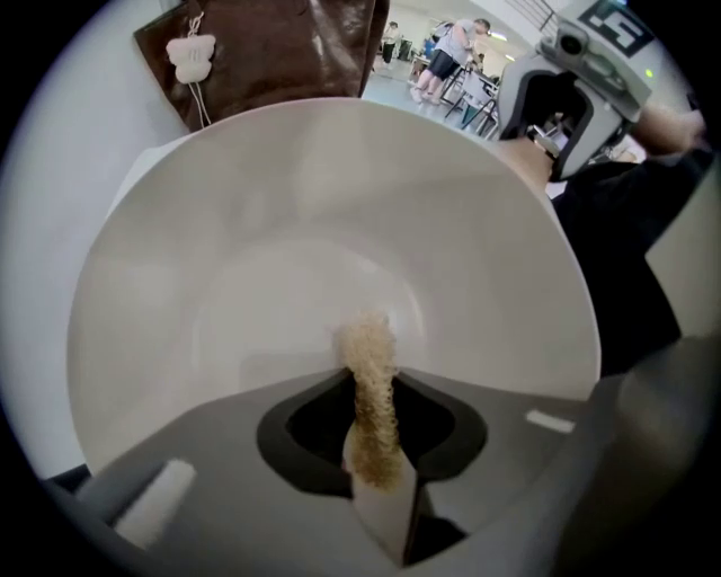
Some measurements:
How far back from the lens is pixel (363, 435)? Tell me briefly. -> Around 8.3 centimetres.
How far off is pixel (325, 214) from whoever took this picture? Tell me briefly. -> Estimated at 14.0 centimetres.
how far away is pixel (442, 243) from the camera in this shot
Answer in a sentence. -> Its depth is about 13.0 centimetres.
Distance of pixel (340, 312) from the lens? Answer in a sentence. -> It's 12.9 centimetres away.
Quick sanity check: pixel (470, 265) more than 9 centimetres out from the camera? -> yes
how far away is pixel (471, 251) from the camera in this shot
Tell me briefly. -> Close to 12.2 centimetres.
